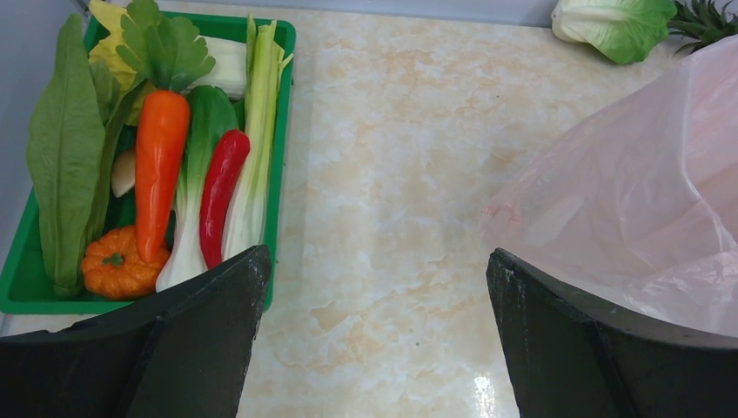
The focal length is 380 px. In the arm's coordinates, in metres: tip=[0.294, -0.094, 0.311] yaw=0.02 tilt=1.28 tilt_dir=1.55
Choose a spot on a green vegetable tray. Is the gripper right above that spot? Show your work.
Green vegetable tray: pixel (29, 298)
Spot straight below the gripper: (344, 331)
Gap right in the picture ≈ -0.303 m
Gap up in the picture ≈ 0.022 m
Picture right, in the arm's axes = (cos(yaw), sin(yaw)) = (cos(0.02), sin(0.02)) = (1.000, 0.020)
Picture up, in the arm's axes = (-sin(yaw), cos(yaw)) = (-0.020, 1.000)
Move = gap right * picture right + gap up * picture up = -0.303 * (1.000, 0.020) + 0.022 * (-0.020, 1.000) = (-0.303, 0.016) m
Goal = tip + move = (0.294, -0.094) + (-0.303, 0.016) = (-0.009, -0.078) m
Distance to move = sqrt((-0.303)^2 + 0.016^2) = 0.303 m
Lined up (within 0.02 m)? 0.303 >= 0.02, so no
